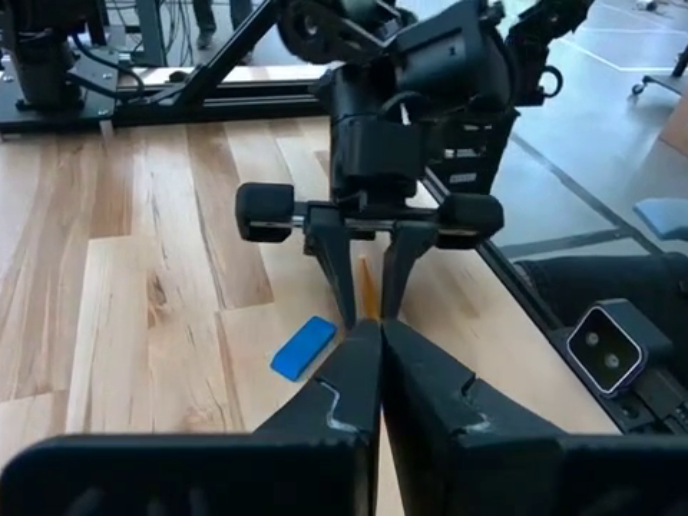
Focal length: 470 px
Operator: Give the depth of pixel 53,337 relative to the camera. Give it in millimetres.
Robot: 305 millimetres
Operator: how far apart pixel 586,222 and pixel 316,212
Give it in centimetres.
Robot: 208.0 centimetres
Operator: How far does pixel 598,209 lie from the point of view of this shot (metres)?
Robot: 2.162 metres
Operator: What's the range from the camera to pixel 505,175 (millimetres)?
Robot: 2320 millimetres
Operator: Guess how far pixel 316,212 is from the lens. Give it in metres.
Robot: 0.312 metres
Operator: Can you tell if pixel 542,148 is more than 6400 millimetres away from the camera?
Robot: nope
